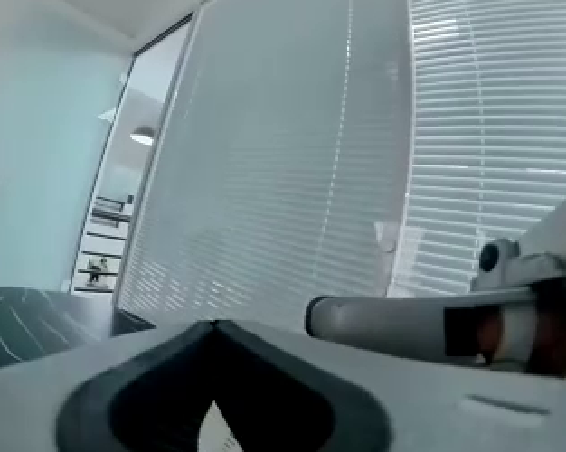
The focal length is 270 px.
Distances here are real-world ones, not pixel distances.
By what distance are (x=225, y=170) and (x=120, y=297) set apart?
0.854 metres

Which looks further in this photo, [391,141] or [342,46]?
[342,46]

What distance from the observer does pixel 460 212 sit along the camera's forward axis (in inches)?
22.01

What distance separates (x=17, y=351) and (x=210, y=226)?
694 millimetres

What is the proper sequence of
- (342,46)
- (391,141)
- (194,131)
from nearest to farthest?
(391,141)
(342,46)
(194,131)

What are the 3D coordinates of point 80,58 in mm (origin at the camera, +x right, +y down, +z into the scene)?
(-1492, -1276, 1457)

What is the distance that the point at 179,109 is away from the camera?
3.875 ft

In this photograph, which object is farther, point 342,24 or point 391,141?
point 342,24

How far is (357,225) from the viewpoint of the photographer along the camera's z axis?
0.676 meters

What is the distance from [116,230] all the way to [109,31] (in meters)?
1.831

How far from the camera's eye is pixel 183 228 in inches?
39.81

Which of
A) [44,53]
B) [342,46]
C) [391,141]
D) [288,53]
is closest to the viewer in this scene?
[391,141]

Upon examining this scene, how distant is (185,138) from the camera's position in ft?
3.643

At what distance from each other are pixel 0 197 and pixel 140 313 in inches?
54.03

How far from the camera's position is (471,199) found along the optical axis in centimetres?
55.0

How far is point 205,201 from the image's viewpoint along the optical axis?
3.190ft

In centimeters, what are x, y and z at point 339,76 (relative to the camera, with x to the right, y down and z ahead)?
(18.3, -43.7, 75.6)

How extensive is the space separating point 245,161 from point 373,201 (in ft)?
1.466

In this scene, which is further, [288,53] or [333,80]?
[288,53]

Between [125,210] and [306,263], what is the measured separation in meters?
2.272

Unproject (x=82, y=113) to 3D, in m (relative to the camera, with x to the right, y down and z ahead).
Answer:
(-1.492, -0.849, 1.581)

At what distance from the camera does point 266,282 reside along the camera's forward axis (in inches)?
30.57

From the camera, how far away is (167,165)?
45.39 inches
